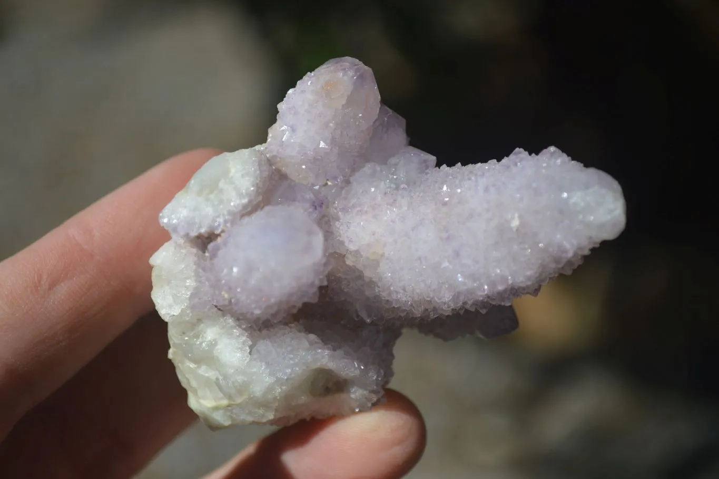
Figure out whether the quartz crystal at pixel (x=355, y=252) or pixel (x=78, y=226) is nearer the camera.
The quartz crystal at pixel (x=355, y=252)
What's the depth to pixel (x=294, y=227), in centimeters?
17 cm
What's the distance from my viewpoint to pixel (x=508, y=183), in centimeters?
17 cm
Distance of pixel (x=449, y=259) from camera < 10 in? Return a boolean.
True
